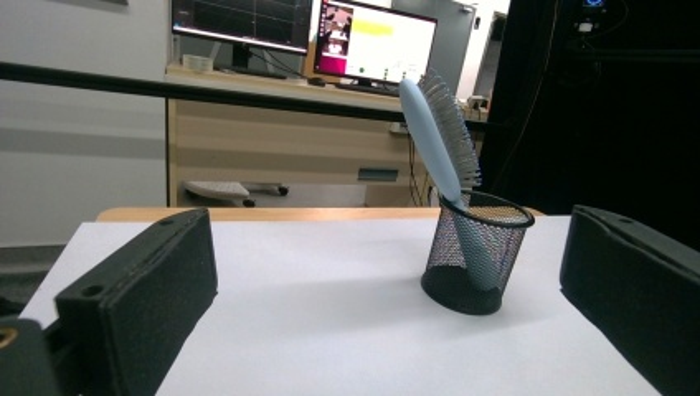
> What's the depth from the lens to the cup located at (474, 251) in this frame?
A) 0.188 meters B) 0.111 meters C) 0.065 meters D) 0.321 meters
D) 0.321 meters
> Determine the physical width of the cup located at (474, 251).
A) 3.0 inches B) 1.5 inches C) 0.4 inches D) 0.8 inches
A) 3.0 inches
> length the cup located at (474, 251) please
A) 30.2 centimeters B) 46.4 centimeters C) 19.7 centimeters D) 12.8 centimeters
D) 12.8 centimeters
